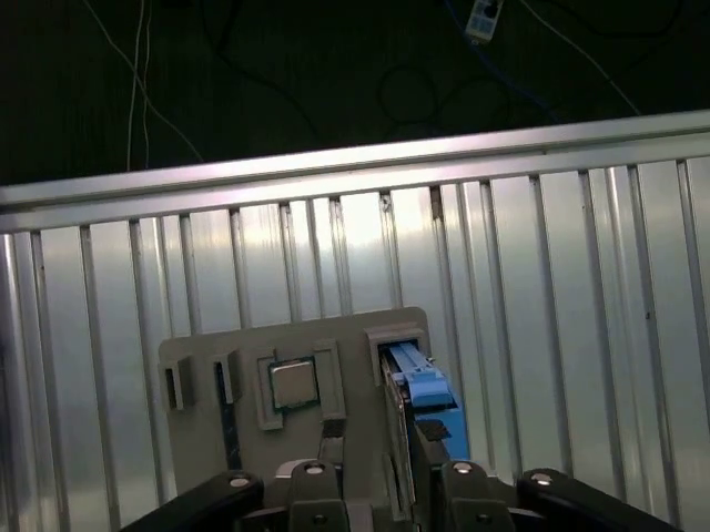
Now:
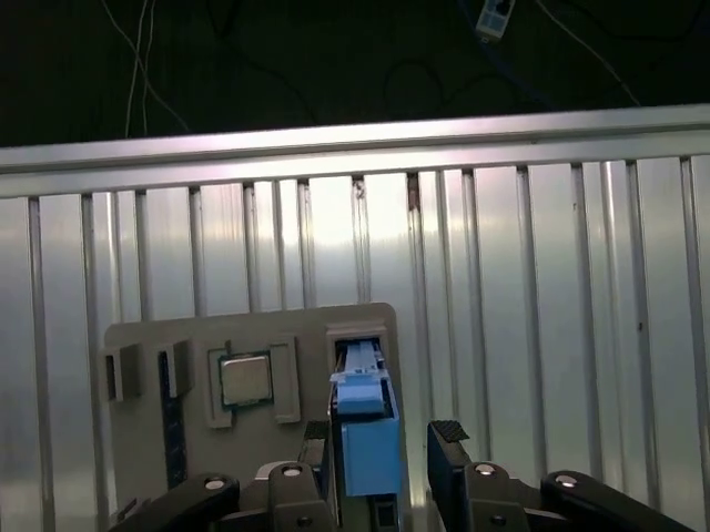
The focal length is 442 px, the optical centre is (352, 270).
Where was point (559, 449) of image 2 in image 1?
[580, 432]
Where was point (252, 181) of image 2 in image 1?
[287, 200]
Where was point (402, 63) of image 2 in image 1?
[395, 69]
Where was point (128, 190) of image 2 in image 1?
[172, 214]
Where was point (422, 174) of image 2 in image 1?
[443, 187]
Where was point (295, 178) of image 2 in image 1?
[327, 196]
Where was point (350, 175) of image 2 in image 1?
[377, 191]
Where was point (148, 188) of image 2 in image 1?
[191, 212]
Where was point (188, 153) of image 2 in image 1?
[226, 177]
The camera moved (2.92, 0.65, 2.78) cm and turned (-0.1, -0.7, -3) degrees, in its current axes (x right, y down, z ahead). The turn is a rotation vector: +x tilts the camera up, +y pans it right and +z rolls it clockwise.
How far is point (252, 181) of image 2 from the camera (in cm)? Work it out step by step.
In image 1: (287, 200)
Lens distortion: small
With the camera's turn undone = (287, 200) rotated by (0.1, 0.7, 3) degrees = (296, 196)
Parallax in x = 296 - 252 = 44 px
Pixels from centre = 296 - 352 = -56 px
Depth = (focal length · move right - pixels from centre · move ahead) / parallax = (442 · 2.92 - (-56) · 2.78) / 44 = (1290.64 - (-155.68)) / 44 = 1446.32 / 44 = 32.9 cm
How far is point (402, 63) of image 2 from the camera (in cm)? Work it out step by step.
In image 1: (395, 69)
Lens distortion: small
With the camera's turn undone = (395, 69) rotated by (0.1, 0.7, 3) degrees = (411, 70)
Parallax in x = 411 - 402 = 9 px, too small to triangulate
Depth by eye ≈ 114.2 cm
